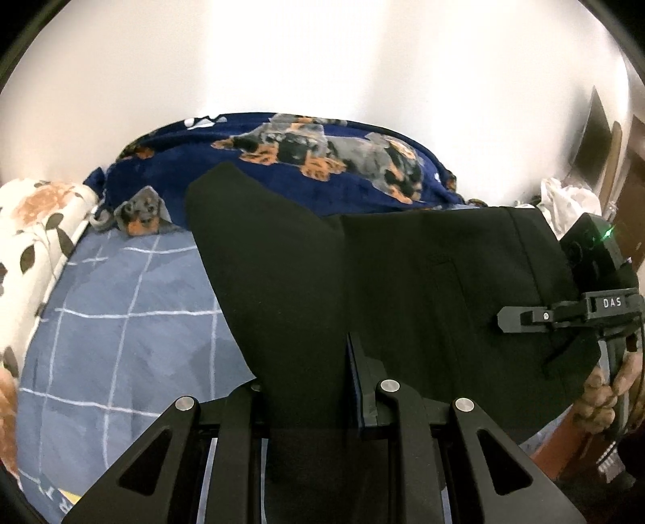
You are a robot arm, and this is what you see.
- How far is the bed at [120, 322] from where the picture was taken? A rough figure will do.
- Looks like 23 cm.
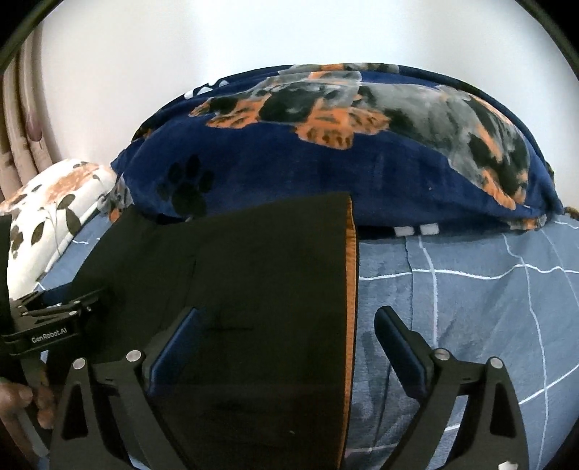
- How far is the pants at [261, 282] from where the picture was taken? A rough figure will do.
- Looks like 12 cm.
